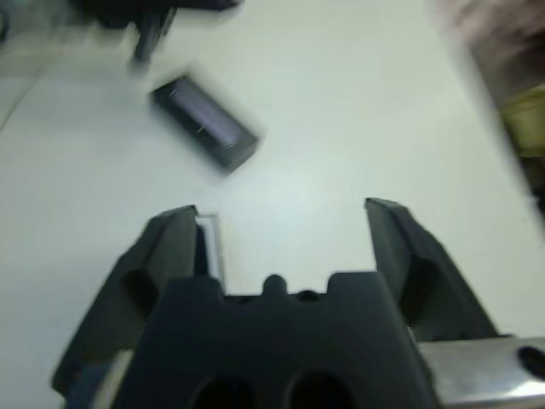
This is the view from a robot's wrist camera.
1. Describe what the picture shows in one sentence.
A blurry view past a dark gripper shows a white surface with a small black rectangular object on it and some other partly visible items near the edges.
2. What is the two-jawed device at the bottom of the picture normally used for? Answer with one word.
Gripping
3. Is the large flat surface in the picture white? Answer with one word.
Yes
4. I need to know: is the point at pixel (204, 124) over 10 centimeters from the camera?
yes
